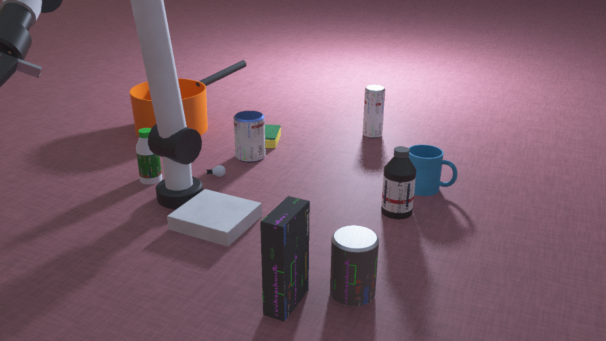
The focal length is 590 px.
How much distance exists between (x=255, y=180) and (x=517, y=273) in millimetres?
595

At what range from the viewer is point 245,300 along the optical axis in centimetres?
94.6

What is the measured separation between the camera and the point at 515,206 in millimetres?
1231

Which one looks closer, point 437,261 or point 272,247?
point 272,247

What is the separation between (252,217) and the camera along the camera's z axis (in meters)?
1.152

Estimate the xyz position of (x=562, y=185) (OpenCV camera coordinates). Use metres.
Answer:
(0.583, 0.034, 1.320)

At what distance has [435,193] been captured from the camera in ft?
4.198

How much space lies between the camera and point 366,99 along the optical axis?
5.015 ft

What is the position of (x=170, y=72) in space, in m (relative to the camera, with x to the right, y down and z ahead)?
(-0.248, -0.184, 1.102)

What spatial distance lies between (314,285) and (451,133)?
2.580 feet

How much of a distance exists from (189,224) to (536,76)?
4.943 ft

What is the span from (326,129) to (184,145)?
550 millimetres

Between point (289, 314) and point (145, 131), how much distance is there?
0.578 metres

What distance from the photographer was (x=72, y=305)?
93.1 centimetres

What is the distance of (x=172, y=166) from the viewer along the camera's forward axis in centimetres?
119.0

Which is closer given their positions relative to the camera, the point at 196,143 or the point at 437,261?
the point at 437,261

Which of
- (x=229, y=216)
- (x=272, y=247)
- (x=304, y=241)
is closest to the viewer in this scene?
(x=272, y=247)

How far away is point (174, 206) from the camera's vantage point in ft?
3.958

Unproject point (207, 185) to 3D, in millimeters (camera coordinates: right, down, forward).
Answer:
(-214, 34, 1311)

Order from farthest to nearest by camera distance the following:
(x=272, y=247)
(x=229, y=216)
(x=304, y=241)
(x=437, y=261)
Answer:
(x=229, y=216)
(x=437, y=261)
(x=304, y=241)
(x=272, y=247)

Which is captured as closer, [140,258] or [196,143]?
[140,258]

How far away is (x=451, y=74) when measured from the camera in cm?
212.2

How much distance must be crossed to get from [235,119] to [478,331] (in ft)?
2.468
